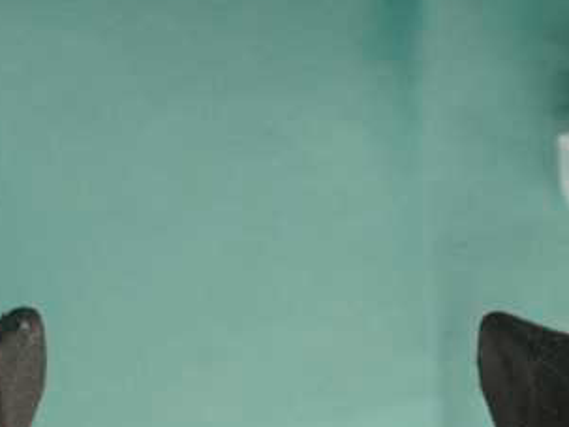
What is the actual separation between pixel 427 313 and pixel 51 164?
0.458 feet

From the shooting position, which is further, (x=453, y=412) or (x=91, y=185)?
(x=453, y=412)

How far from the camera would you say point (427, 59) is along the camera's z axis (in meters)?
0.391

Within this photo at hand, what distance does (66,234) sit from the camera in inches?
15.19

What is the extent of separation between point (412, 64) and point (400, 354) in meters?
0.103

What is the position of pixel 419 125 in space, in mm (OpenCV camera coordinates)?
(44, -29, 397)

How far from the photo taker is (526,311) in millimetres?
427

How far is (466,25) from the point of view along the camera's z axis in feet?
1.279

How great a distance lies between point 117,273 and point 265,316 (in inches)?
2.10

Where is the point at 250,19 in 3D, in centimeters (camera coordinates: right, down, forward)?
(-1.1, -6.0, 37.6)

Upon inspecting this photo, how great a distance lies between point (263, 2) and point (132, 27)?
0.041 meters

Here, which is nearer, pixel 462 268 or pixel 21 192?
pixel 21 192

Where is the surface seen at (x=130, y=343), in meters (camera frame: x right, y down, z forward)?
(-0.052, 0.044, 0.402)

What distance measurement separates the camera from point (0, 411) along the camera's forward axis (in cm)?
14.0

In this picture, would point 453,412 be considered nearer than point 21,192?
No

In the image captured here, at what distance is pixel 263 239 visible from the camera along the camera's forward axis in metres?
0.399

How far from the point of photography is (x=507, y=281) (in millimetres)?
422

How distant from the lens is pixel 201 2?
0.372 metres

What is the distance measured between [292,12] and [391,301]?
0.106 m

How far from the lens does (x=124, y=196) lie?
1.266 ft

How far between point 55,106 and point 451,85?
0.128m
